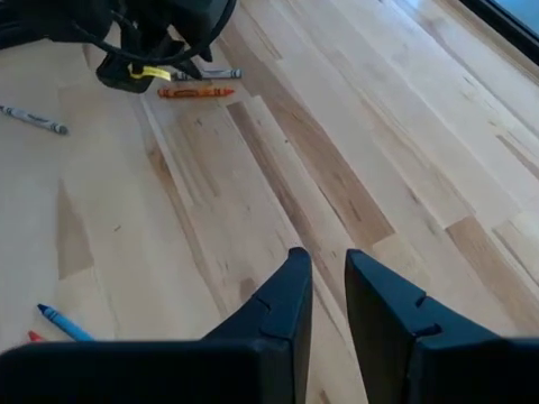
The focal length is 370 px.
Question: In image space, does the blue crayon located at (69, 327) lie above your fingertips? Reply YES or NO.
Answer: NO

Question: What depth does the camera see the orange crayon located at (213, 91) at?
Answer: 17.5 inches

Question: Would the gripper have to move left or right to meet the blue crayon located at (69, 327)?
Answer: left

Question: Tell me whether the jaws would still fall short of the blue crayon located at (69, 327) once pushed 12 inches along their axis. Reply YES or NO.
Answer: NO

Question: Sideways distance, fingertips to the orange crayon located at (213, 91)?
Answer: 4.5 inches to the left

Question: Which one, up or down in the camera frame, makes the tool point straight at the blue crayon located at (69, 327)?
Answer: down

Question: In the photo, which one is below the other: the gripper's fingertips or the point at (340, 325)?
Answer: the point at (340, 325)

